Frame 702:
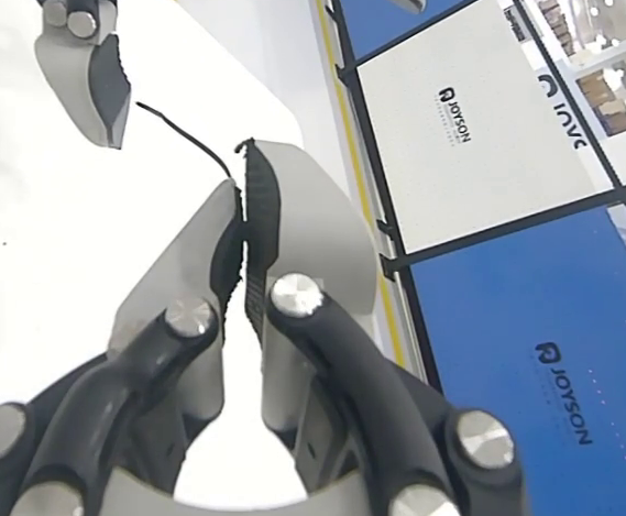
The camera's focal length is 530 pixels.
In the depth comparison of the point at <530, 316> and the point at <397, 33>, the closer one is the point at <530, 316>.
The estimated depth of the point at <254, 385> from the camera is 1.4 feet.
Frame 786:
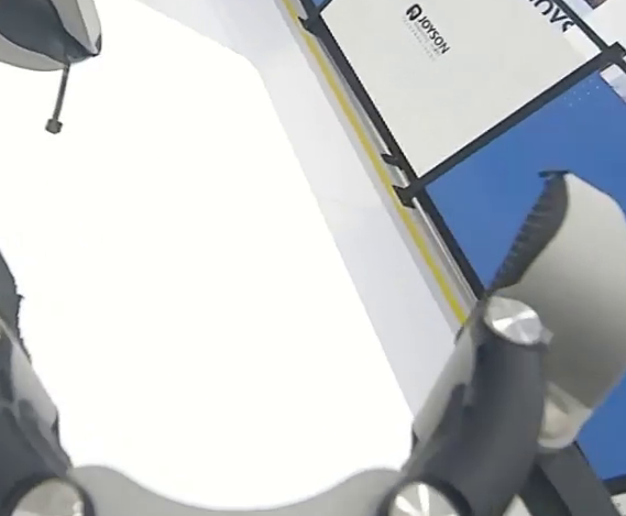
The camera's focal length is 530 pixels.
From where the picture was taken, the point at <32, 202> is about 1.0 feet away.
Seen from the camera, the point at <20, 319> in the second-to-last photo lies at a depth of 0.8 feet.
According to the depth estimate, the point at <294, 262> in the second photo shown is 1.7 feet from the camera.
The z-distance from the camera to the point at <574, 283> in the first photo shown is 7.6 feet.
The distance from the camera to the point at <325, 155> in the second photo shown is 7.5 feet.
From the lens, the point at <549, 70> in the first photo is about 8.4 feet away.
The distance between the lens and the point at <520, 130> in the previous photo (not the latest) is 8.5 feet.
